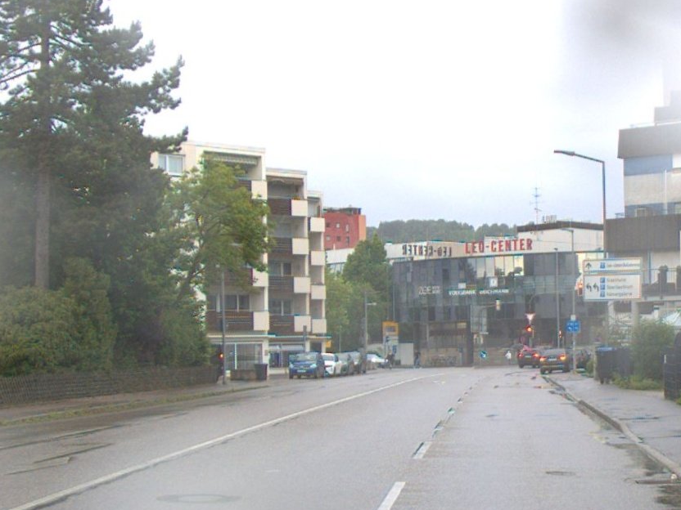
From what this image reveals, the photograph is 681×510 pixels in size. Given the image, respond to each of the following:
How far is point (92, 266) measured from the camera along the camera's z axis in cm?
4362

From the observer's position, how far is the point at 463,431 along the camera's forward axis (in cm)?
2213

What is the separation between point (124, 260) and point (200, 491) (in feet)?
122

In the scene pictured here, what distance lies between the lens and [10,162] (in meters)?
41.4

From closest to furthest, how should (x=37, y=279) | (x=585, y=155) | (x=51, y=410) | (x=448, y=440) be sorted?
(x=448, y=440)
(x=51, y=410)
(x=37, y=279)
(x=585, y=155)

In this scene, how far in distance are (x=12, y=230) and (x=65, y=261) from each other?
75.2 inches

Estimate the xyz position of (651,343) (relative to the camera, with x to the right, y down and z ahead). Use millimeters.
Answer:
(10615, 2868, 44408)

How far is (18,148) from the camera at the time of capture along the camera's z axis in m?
43.5

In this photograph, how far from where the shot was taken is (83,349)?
1676 inches

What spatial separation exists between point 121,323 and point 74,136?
8561 millimetres

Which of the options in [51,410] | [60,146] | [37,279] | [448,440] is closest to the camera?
[448,440]

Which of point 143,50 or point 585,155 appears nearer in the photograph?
point 143,50

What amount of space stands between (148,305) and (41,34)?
10475 millimetres

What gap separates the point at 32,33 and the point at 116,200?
548 centimetres

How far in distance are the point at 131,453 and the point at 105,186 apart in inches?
1103

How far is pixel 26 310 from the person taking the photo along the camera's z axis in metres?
40.8

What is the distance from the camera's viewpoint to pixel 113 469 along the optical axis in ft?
52.3

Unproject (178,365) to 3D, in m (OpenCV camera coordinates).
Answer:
(-6.40, 4.25, 53.63)

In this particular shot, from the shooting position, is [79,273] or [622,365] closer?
[79,273]

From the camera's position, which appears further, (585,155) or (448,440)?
(585,155)

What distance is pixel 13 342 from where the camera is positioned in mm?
40179

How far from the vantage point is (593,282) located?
164 ft

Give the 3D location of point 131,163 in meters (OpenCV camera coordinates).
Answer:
(-6.73, -2.78, 44.33)
